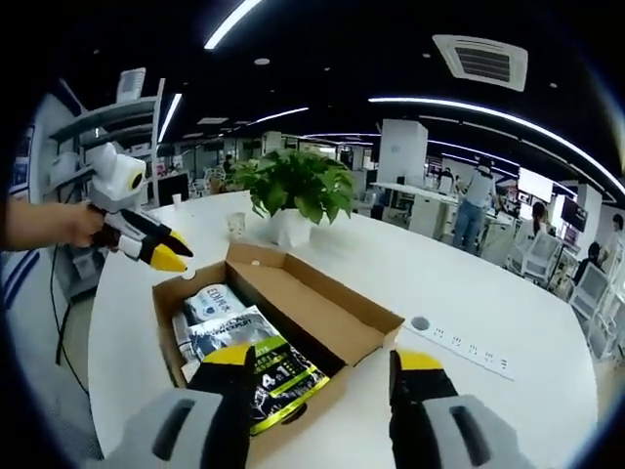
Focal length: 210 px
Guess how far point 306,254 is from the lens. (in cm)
60.1 cm
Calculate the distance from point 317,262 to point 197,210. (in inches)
35.0 in
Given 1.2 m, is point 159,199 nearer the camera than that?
no
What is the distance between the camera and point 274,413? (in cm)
15.1 cm
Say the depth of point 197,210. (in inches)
40.4 in
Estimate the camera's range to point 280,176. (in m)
0.523 m
